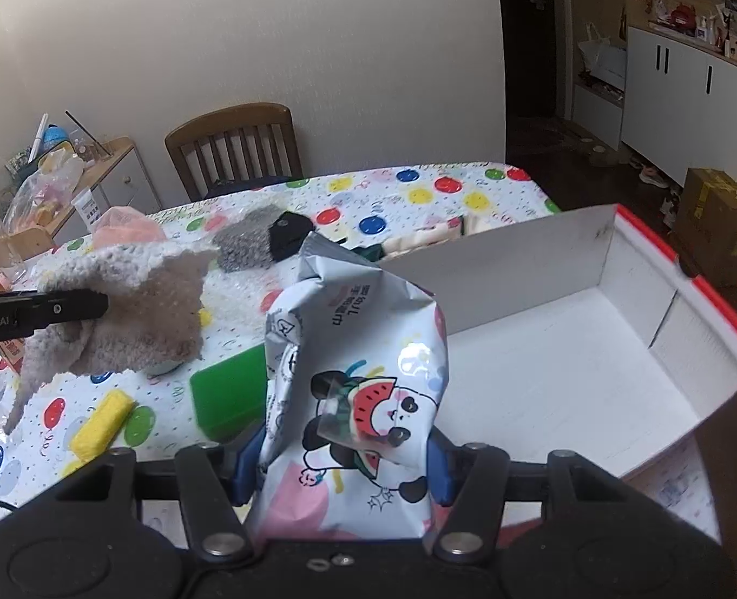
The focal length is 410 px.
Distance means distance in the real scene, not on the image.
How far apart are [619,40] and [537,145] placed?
987 mm

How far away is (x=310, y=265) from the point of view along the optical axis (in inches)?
5.37

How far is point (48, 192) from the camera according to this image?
0.738 m

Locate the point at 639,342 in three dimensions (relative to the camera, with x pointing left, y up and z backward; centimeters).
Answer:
(-27.0, -3.6, -33.3)

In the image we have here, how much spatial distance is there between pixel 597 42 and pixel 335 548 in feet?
10.059

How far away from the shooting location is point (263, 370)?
0.333m

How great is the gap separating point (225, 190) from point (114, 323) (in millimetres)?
1114

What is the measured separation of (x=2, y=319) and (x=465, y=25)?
1319mm

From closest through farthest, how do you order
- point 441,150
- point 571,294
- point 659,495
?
point 659,495, point 571,294, point 441,150

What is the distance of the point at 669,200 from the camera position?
1.666m

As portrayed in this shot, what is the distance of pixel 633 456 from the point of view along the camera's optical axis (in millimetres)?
256

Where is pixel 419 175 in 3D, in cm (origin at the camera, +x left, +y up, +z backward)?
(-8.1, 19.9, -61.9)

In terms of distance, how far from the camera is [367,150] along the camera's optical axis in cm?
128.1

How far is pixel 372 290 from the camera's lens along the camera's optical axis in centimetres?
14.4

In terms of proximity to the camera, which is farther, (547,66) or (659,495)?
(547,66)

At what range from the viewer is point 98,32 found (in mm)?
841

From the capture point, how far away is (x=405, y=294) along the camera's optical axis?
0.150 m

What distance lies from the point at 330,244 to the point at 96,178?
3.680 ft

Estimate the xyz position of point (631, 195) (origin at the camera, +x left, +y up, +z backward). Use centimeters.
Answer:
(-147.3, 61.0, -186.3)

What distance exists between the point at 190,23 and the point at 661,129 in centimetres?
222.1

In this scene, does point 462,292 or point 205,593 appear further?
point 462,292

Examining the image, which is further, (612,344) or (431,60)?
(431,60)

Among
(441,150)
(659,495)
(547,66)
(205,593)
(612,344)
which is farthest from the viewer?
(547,66)
